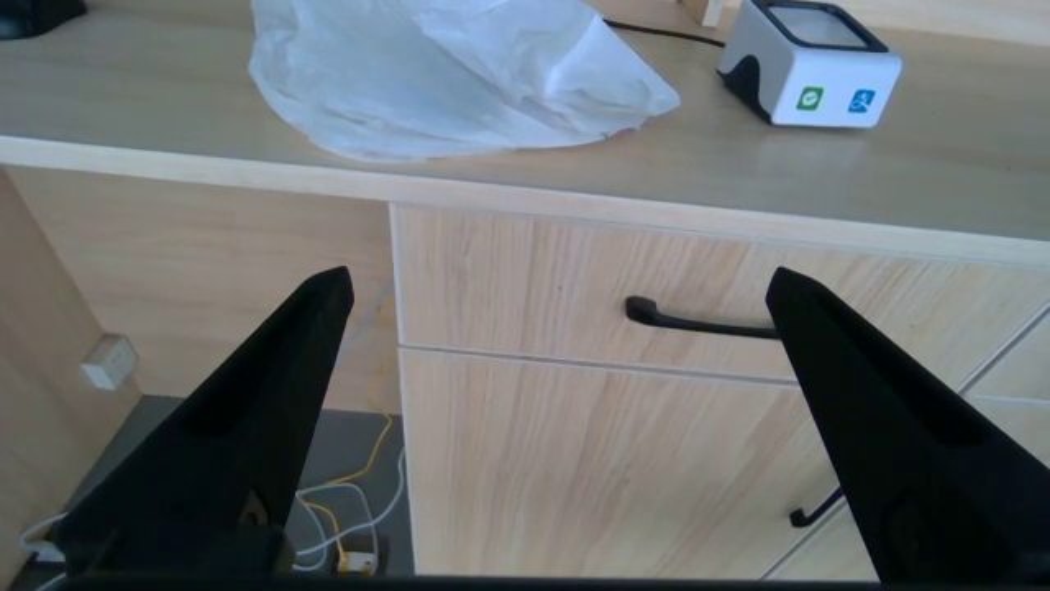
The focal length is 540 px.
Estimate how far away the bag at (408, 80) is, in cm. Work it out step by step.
True size ~ 22.7 cm
Edges: (255, 80), (661, 80)
Apparent size = 661 - 255 = 406 px
Distance from the camera = focal length * true size / apparent size = 540 * 22.7 / 406 = 30.2 cm
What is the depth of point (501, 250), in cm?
33.4
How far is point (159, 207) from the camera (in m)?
0.892
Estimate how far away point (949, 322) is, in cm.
36.8
